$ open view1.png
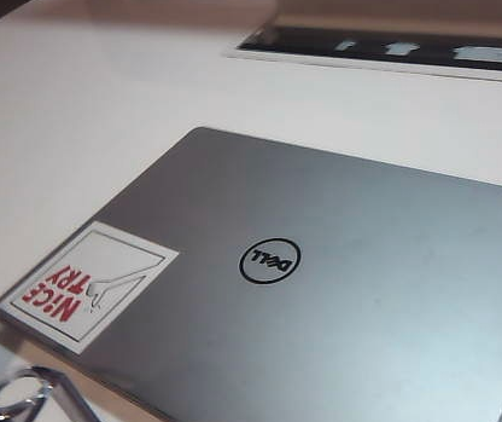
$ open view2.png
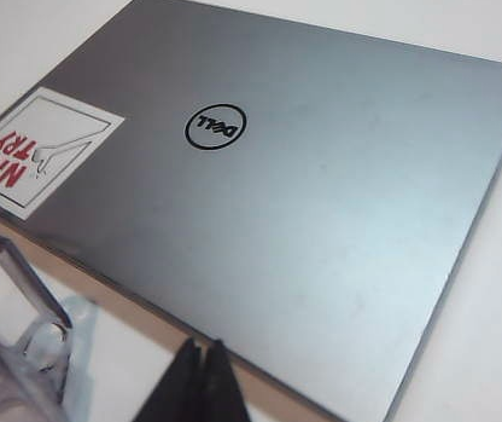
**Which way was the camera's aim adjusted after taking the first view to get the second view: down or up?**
down

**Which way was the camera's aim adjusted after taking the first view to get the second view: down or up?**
down

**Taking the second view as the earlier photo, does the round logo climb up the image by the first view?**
no

